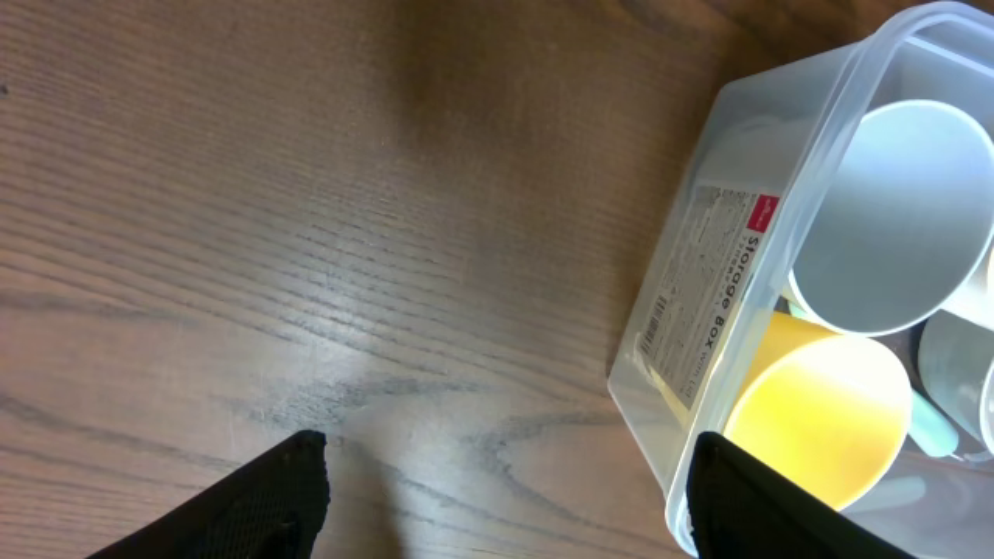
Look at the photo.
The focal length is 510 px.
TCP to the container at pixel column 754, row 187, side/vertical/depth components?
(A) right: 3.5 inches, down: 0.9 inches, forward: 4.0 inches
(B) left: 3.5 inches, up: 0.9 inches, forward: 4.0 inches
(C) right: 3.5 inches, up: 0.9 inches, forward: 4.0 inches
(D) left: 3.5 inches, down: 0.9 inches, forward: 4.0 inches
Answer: C
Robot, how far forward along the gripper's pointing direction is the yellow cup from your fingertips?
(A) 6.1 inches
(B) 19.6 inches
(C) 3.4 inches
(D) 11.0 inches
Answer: C
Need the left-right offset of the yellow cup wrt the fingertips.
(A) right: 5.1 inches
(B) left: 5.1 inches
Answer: A
